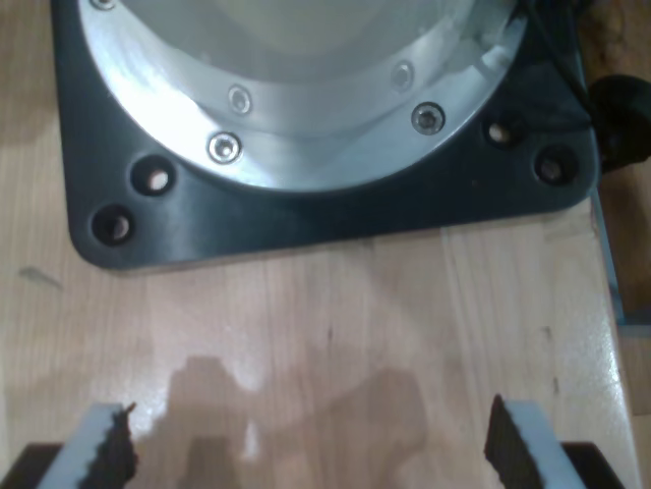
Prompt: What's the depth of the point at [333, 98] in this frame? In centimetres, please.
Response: Depth: 15.3 centimetres.

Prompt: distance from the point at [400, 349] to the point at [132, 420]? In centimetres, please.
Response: Around 7.5 centimetres.

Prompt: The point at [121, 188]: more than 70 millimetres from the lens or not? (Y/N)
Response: Y

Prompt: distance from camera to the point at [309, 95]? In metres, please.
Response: Around 0.152 metres.

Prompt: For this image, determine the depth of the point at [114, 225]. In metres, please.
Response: Depth: 0.175 metres.

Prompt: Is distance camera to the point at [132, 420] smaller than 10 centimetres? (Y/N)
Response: N

